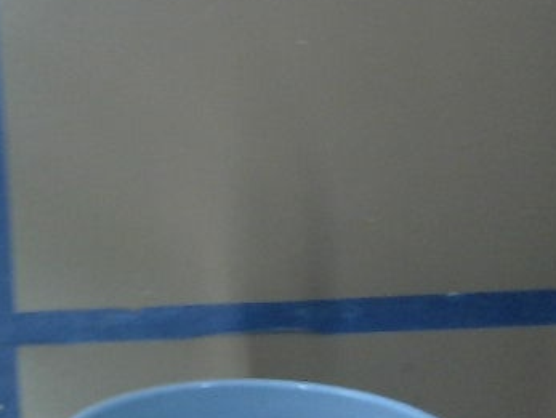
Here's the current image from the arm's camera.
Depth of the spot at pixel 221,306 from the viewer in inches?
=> approx. 8.4 inches
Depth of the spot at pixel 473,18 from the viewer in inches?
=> approx. 8.6 inches
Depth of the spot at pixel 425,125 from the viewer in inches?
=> approx. 8.5 inches
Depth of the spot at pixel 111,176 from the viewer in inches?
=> approx. 8.4 inches
